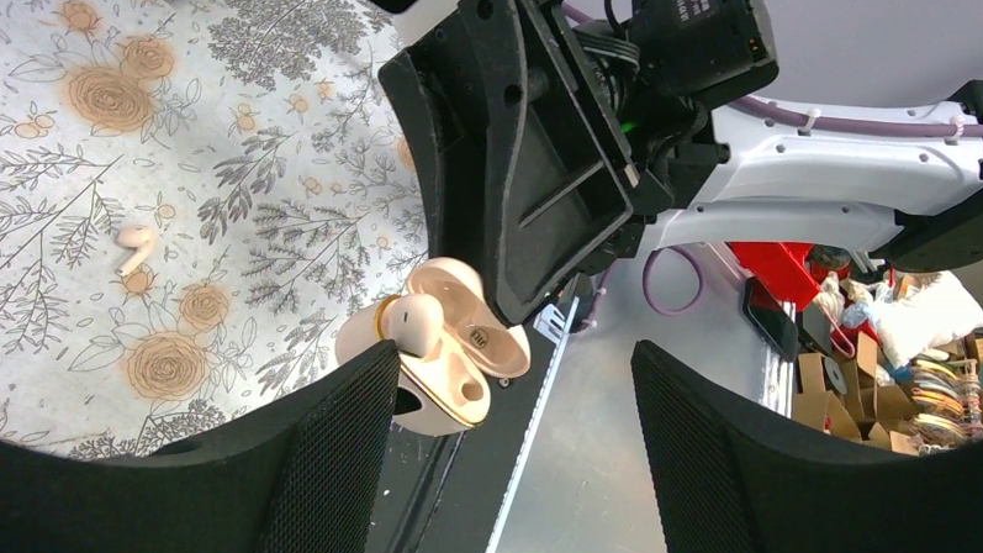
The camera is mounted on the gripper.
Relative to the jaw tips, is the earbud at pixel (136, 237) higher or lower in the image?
higher

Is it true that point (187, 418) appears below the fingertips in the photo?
yes

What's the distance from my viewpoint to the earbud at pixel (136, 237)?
313mm

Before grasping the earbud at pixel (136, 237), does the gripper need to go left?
yes

